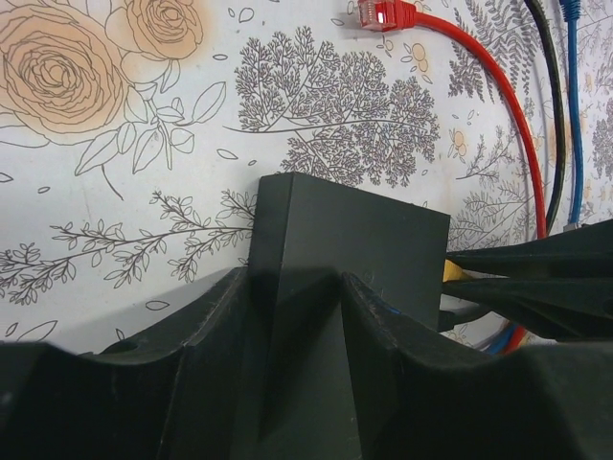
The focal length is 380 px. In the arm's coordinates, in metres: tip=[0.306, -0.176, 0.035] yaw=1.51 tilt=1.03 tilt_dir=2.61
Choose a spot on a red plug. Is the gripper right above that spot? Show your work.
Red plug: pixel (379, 14)
Spot straight below the gripper: (295, 278)
Error right in the picture ≈ 0.047 m
Error up in the picture ≈ 0.120 m
Picture right, in the arm's axes = (cos(yaw), sin(yaw)) = (cos(1.51), sin(1.51)) = (0.061, 0.998)
Picture up, in the arm's axes = (-sin(yaw), cos(yaw)) = (-0.998, 0.061)
Move = error right × picture right + error up × picture up = 0.047 × (0.061, 0.998) + 0.120 × (-0.998, 0.061) = (-0.117, 0.054) m
New position = tip + move = (0.306, -0.176) + (-0.117, 0.054) = (0.189, -0.122) m
Distance to move = √((-0.117)² + 0.054²) = 0.129 m
Lined up (within 0.02 m)? 0.129 ≥ 0.02, so no
